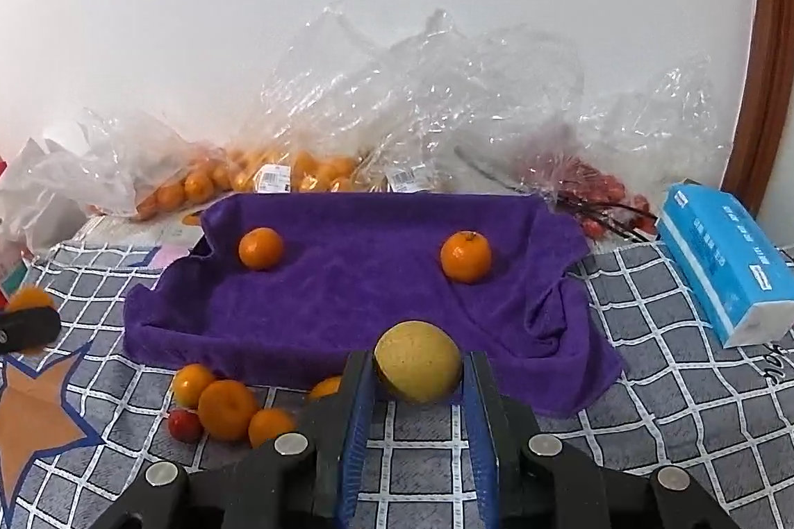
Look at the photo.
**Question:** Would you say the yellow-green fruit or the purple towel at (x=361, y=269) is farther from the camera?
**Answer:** The purple towel.

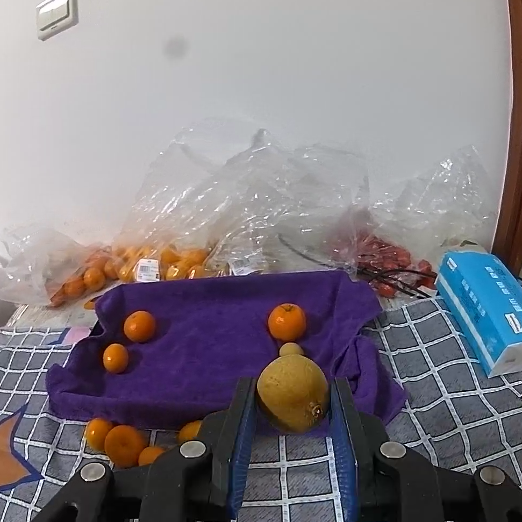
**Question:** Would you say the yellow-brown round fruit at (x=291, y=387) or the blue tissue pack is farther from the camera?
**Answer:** The blue tissue pack.

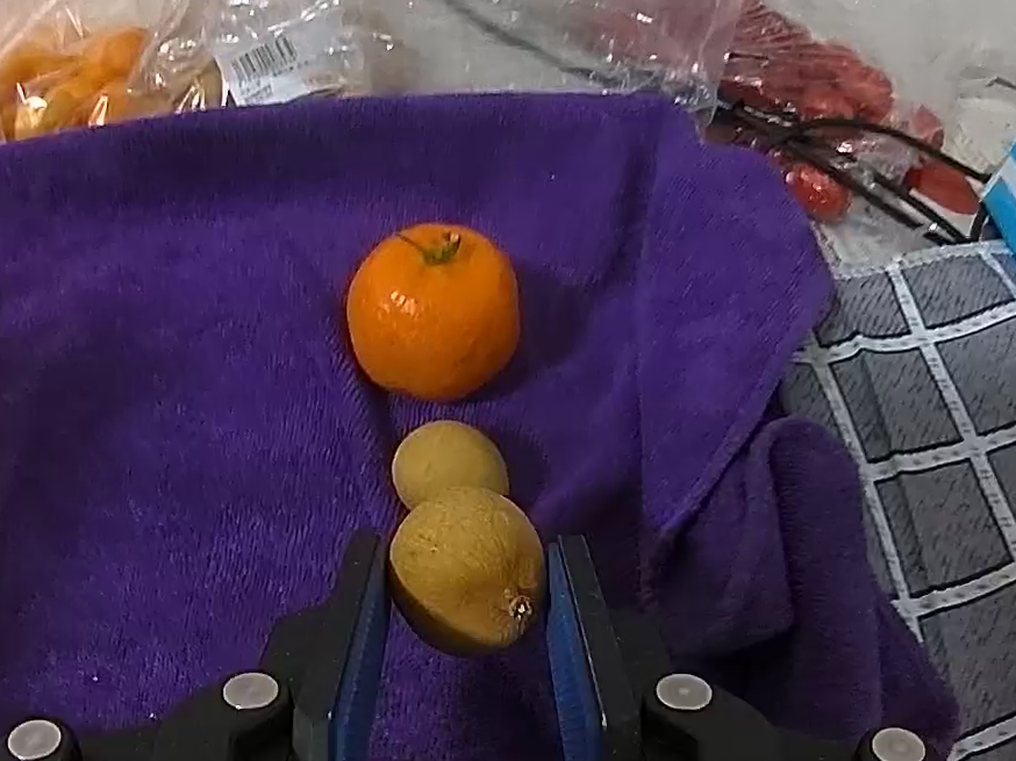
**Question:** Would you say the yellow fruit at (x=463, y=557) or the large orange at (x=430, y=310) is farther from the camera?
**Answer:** The large orange.

